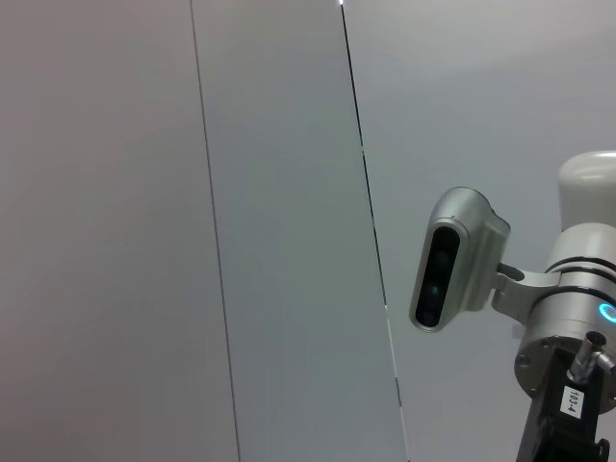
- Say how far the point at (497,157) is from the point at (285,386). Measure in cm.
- 36.4cm
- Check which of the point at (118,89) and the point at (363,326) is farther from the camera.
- The point at (363,326)
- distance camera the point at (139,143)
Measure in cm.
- 57.6cm
